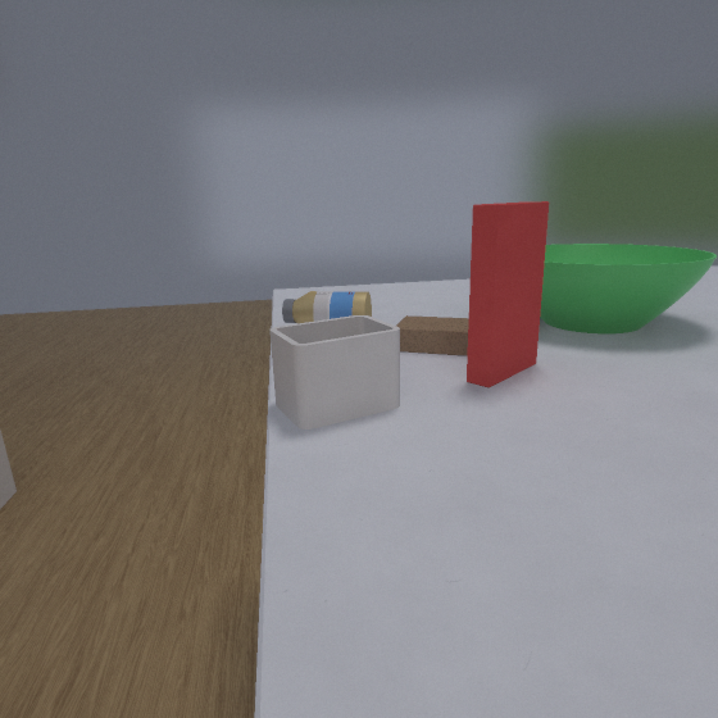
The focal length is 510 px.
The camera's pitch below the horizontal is 17°.
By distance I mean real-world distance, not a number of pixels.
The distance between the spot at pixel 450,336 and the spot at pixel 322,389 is 20.4 centimetres.
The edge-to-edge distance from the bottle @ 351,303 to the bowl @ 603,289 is 16.5 centimetres.
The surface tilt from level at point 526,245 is 90°.
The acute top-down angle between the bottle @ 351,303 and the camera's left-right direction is 11°.
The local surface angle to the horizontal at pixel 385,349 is 90°.
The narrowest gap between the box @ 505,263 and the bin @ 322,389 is 7.5 centimetres.
